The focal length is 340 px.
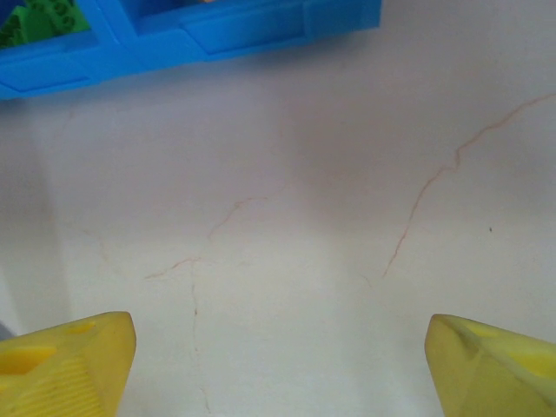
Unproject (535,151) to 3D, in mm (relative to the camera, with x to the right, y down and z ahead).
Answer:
(147, -32, 191)

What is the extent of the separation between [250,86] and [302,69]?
0.038 m

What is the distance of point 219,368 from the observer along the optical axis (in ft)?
0.700

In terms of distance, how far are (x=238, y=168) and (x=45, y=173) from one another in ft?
0.532

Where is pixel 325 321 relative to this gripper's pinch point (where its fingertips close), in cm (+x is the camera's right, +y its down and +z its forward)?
(2.8, 3.3, 10.9)

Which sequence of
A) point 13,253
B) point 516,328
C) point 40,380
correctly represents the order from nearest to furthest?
1. point 40,380
2. point 516,328
3. point 13,253

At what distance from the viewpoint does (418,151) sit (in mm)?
206

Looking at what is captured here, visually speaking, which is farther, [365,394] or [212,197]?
[212,197]

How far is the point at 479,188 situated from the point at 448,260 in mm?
45

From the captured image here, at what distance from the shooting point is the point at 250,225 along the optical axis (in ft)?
0.732

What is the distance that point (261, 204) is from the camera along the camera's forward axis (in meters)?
0.223

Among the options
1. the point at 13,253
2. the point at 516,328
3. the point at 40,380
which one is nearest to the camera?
the point at 40,380

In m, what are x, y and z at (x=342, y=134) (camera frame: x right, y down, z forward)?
(0.042, -0.048, 0.218)

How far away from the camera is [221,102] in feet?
0.794

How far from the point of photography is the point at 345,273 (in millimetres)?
205

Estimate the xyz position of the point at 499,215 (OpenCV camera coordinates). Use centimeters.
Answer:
(12.6, 0.4, 19.0)

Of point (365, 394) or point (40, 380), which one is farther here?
point (365, 394)

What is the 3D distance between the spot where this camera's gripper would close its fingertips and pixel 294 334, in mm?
120

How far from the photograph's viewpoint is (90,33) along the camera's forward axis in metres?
0.205

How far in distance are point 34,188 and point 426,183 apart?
0.949ft

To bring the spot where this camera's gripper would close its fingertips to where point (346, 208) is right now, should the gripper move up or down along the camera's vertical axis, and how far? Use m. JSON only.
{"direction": "up", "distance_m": 0.033}

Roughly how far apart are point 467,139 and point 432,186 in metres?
0.035

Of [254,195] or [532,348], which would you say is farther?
[254,195]

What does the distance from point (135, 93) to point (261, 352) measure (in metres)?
0.209

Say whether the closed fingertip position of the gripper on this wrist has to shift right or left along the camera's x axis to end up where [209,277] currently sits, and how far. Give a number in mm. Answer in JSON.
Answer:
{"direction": "left", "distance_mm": 45}

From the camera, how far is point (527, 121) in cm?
19.4

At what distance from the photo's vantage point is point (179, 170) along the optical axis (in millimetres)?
241
